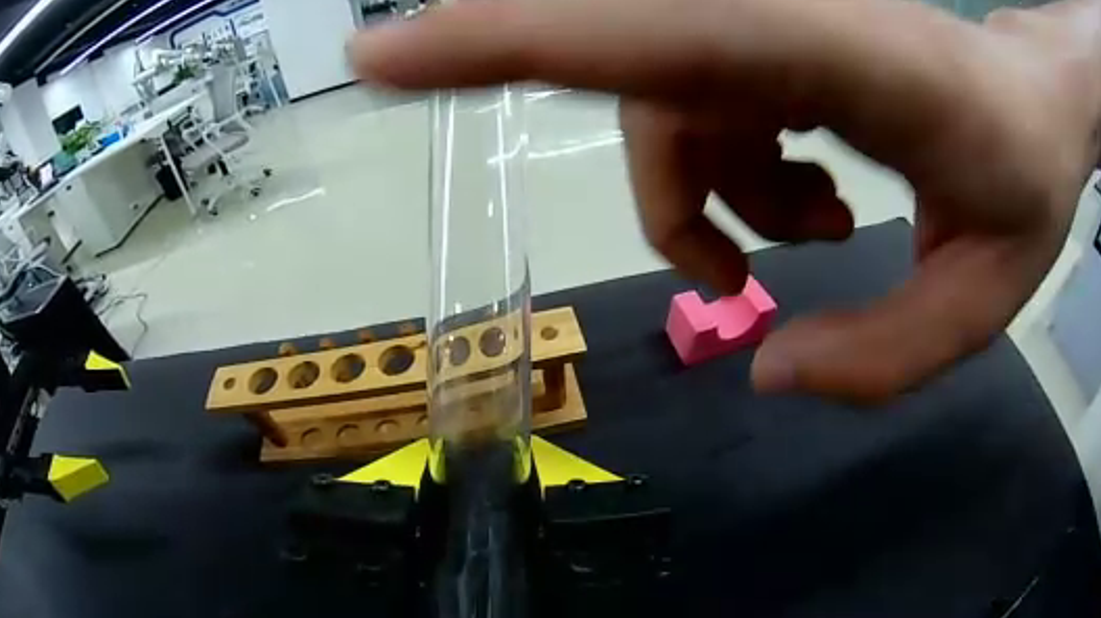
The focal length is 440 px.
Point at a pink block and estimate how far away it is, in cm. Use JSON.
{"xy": [703, 328], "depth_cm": 28.5}
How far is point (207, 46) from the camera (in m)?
3.443
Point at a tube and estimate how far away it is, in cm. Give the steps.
Pixel: (481, 266)
Edge pixels: (429, 428), (529, 428)
Apparent size = 529 − 429 = 100 px
Physical size ≈ 2.4 cm
Depth = focal length × physical size / apparent size = 440 × 2.4 / 100 = 10.6 cm
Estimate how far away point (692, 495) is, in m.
0.230
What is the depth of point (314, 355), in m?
0.253
